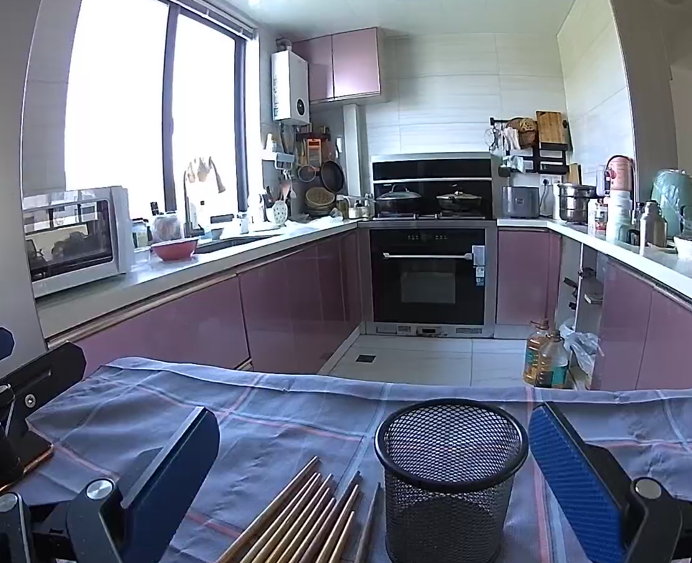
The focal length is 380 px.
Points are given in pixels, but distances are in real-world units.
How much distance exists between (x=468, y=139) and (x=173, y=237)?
2.232 metres

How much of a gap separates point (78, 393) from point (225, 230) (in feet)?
5.458

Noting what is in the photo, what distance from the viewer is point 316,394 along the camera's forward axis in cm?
43.2

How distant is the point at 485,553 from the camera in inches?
7.15

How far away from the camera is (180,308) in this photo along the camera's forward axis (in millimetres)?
970

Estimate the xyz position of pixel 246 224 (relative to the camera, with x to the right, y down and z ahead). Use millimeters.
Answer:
(-591, -340, 2217)

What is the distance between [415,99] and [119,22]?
7.260 feet

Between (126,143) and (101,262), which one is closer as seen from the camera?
(101,262)

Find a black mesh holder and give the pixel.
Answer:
(451, 490)

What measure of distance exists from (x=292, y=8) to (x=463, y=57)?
4.504ft

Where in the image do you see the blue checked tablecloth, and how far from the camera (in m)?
[650, 434], 0.271 m

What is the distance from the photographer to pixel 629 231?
1.075 m

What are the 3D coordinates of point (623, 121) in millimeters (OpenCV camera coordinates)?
(1351, -827, 1408)

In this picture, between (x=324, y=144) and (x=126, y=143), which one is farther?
(x=324, y=144)

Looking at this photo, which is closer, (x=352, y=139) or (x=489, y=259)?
(x=489, y=259)

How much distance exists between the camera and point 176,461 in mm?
81

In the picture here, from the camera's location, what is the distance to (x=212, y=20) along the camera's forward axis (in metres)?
1.859

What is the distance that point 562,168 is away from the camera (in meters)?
2.487

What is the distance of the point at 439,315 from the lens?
2523 millimetres
